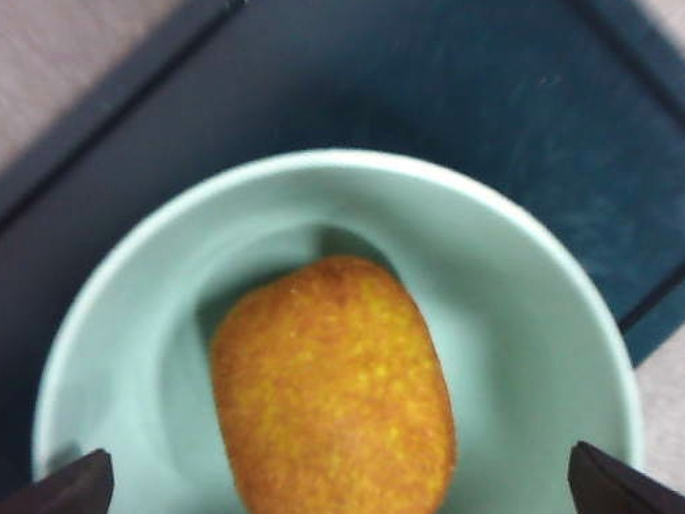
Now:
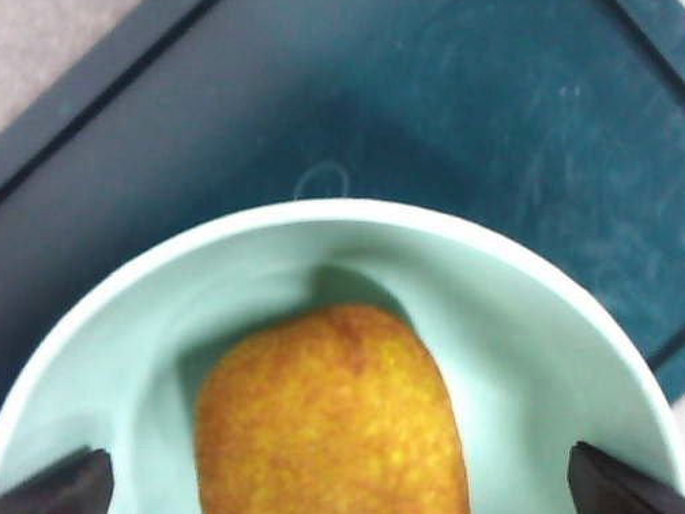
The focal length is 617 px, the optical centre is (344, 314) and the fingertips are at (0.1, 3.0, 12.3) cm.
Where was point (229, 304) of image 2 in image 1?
[238, 262]
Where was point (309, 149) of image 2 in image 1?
[320, 137]
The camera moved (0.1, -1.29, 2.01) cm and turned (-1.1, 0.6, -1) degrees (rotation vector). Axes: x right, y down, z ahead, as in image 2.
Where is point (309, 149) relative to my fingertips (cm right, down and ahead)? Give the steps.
Match in image 1: (320, 137)
Lens distortion: small
With the camera's turn undone = (320, 137) rotated by (1.1, -0.6, 1) degrees = (317, 124)
Disparity in y = 124 - 149 = -25 px
Pixels from centre = 124 - 314 = -190 px
Depth = (focal length · move down - pixels from centre · move ahead) / disparity = (617 · (-1.29) - (-190) · 2.01) / (-25) = (-795.93 - (-381.9)) / (-25) = -414.03 / (-25) = 16.6 cm
Right of the camera = (x - centre x) · depth / focal length = (309 - 344) · 16.6 / 617 = -0.9 cm
Down from the camera = (y - centre y) · depth / focal length = (149 - 314) · 16.6 / 617 = -4.4 cm
Offset = (right, down, depth) - fingertips = (-0.9, -4.4, 16.6) - (0.1, 3.0, 12.3) = (-1.0, -7.4, 4.3) cm
If I closed now, would that point be between the fingertips? no
